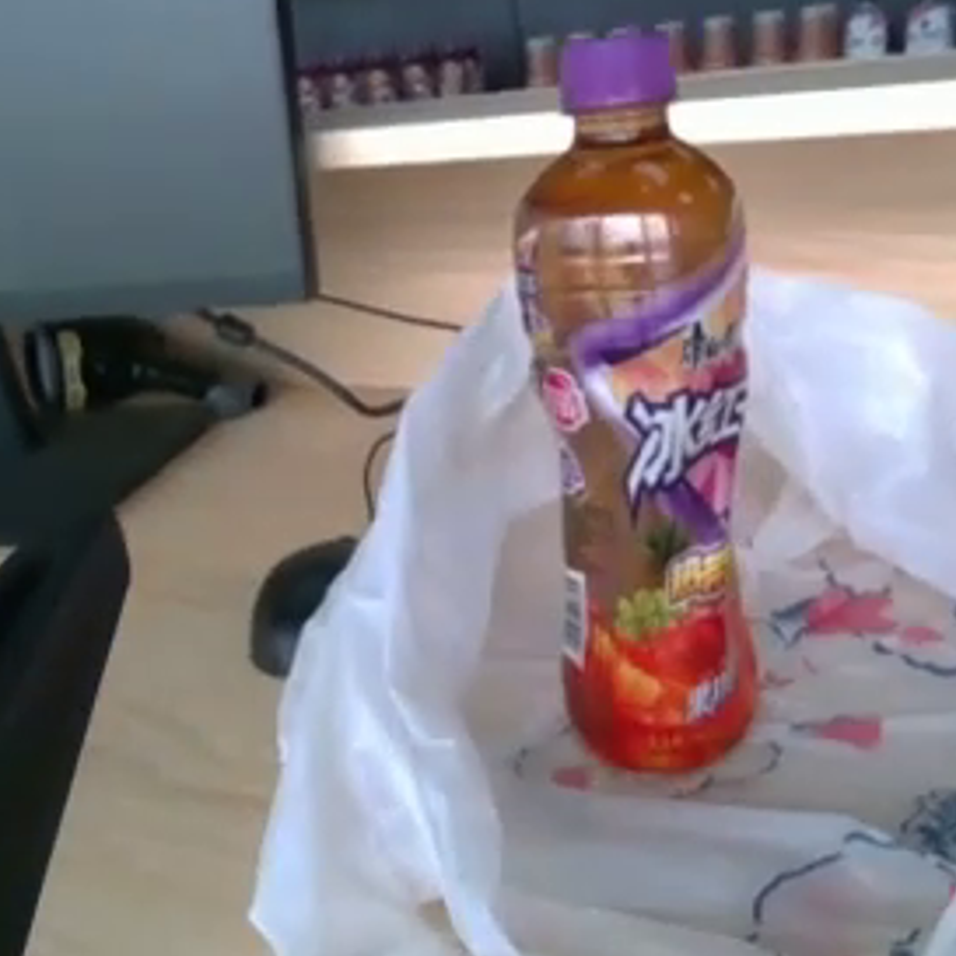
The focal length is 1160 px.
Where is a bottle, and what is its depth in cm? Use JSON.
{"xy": [628, 215], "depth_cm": 30.0}
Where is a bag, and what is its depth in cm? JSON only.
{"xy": [607, 947], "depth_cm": 29.8}
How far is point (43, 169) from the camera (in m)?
0.594
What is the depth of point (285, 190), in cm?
56.0
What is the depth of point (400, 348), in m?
0.723
